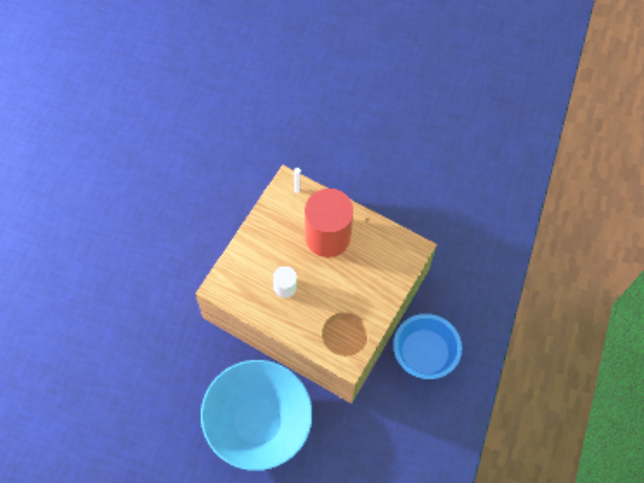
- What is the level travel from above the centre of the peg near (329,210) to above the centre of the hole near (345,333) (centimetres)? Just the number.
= 10.8
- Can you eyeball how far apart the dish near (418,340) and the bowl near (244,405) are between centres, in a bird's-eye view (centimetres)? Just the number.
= 19.3
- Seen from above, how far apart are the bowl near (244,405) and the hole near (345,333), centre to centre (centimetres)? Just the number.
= 11.5
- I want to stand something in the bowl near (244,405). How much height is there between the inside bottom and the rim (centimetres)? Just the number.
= 3.3
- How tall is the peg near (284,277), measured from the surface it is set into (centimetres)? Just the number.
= 2.7
